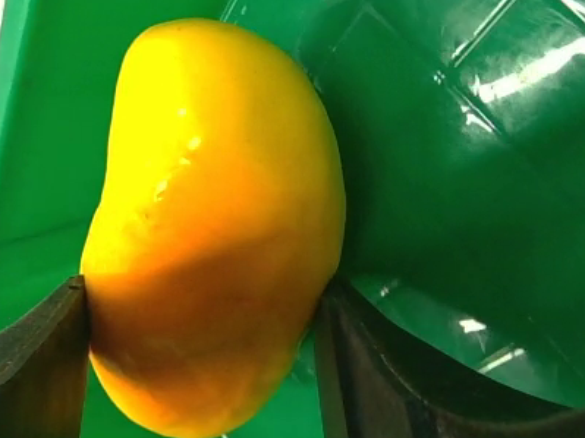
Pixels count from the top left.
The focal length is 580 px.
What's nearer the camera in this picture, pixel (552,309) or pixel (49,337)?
pixel (49,337)
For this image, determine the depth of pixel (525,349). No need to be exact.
139 mm
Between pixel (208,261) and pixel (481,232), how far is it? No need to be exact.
65 mm
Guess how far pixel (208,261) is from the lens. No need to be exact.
111 mm
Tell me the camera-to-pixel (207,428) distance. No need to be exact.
139 mm
